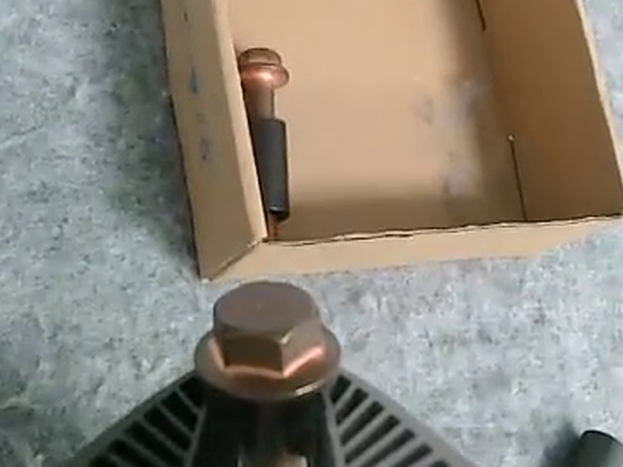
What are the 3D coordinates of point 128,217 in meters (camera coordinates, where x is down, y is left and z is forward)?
(-0.005, 0.061, 0.258)

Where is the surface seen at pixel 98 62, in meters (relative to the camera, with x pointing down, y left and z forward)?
(-0.059, 0.073, 0.270)

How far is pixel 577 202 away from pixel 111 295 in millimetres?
180

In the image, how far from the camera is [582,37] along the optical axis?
0.993 feet

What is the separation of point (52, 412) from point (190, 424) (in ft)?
0.451

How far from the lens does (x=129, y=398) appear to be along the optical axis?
0.241 m

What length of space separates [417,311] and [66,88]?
0.150 meters

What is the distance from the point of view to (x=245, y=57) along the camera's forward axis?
0.902 ft

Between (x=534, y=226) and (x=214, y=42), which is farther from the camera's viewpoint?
(x=534, y=226)

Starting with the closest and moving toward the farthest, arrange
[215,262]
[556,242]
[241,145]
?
[241,145]
[215,262]
[556,242]

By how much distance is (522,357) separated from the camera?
31.2 cm

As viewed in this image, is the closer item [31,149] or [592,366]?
[31,149]

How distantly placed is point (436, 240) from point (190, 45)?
103mm

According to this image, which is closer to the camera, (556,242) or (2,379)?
(2,379)

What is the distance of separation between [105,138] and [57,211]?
0.031 meters

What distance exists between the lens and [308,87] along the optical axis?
302 millimetres

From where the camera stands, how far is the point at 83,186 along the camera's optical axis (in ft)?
0.835

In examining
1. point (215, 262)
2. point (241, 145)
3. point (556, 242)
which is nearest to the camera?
point (241, 145)

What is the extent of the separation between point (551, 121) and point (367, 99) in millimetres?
75

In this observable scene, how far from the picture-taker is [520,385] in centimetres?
30.7

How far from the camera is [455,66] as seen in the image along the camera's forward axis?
1.108 feet

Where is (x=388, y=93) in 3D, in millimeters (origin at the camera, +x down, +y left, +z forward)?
(-57, -31, 318)

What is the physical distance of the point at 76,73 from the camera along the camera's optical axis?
0.265m
